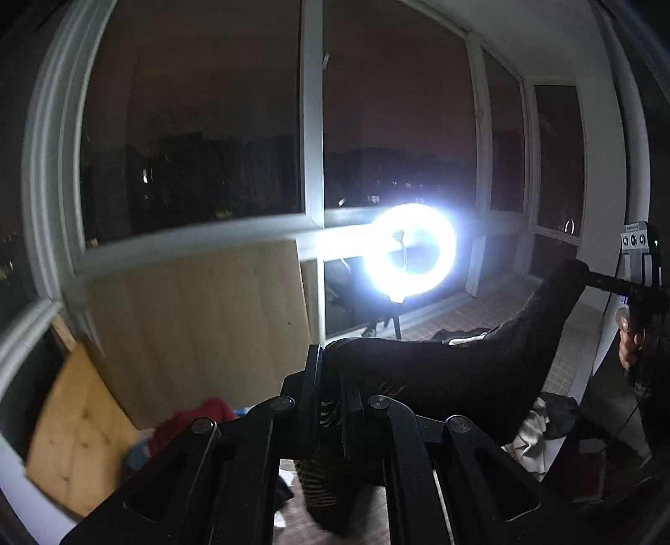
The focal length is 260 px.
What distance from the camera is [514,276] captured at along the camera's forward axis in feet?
4.691

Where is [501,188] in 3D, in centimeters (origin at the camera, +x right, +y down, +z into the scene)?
(90.8, -50.4, 110.2)

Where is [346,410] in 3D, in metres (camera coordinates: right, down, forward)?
(0.005, 0.044, 0.081)

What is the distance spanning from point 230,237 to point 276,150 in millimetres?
242

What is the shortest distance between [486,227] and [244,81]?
45.85 inches

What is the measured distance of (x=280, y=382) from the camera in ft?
2.074

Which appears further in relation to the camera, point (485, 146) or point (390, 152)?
point (485, 146)

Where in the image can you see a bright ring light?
[408,251]

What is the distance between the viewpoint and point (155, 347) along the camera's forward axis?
0.476 m

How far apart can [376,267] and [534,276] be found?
1.445 metres

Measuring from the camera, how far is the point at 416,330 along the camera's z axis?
94.3cm

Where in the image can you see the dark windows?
(193,138)

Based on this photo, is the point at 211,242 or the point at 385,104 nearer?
the point at 211,242

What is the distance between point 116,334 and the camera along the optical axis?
42.7 cm

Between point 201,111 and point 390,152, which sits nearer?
point 201,111

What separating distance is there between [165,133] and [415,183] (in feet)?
2.555

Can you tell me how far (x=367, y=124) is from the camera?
0.672m

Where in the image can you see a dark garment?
(440,377)

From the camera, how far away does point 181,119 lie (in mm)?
429

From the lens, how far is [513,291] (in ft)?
4.066
